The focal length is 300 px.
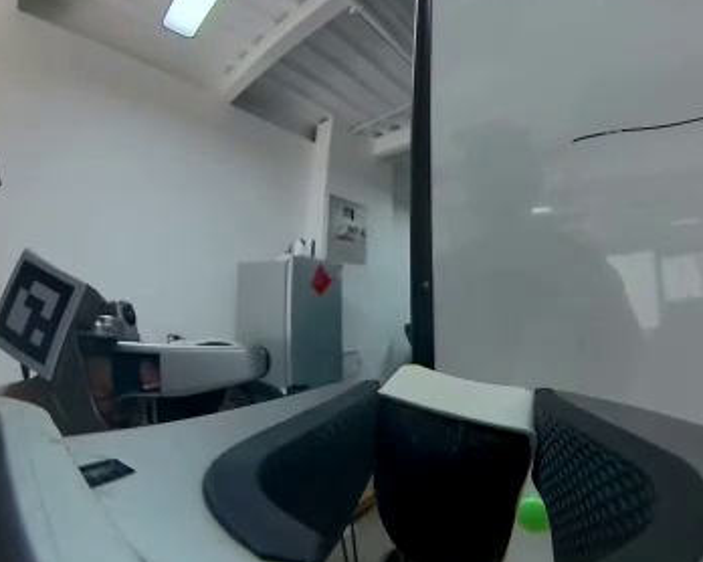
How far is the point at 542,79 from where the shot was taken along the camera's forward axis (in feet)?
0.60

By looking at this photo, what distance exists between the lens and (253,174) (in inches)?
116.32

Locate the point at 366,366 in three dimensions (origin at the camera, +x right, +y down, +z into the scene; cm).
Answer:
(14.2, 94.3, 344.5)

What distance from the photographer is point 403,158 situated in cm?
409.6

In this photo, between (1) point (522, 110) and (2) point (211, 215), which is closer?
(1) point (522, 110)

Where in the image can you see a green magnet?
(530, 514)

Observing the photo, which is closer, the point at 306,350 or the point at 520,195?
the point at 520,195

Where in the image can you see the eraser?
(451,474)

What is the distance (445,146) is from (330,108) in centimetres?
335.1

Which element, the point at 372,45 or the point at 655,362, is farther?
the point at 372,45

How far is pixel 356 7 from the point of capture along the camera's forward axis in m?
1.43

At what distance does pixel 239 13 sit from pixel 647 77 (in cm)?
274.1

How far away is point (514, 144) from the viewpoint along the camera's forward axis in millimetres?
200

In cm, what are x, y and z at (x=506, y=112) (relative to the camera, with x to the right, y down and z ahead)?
(12.1, -14.0, 20.5)

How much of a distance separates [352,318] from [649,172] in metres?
3.26

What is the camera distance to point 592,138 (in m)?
0.16

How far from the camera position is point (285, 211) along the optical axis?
3189 mm

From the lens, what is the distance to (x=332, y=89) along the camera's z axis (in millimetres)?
2774

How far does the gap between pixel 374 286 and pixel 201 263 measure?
182.3 centimetres
